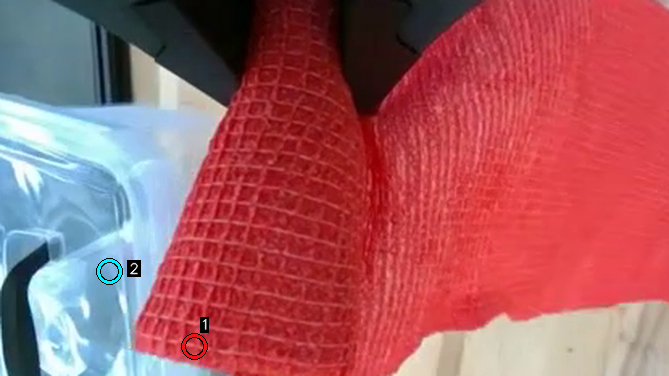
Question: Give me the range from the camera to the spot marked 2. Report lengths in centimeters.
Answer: 27.8

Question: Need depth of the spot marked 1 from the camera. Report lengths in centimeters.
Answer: 7.0

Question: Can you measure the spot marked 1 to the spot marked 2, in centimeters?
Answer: 23.2

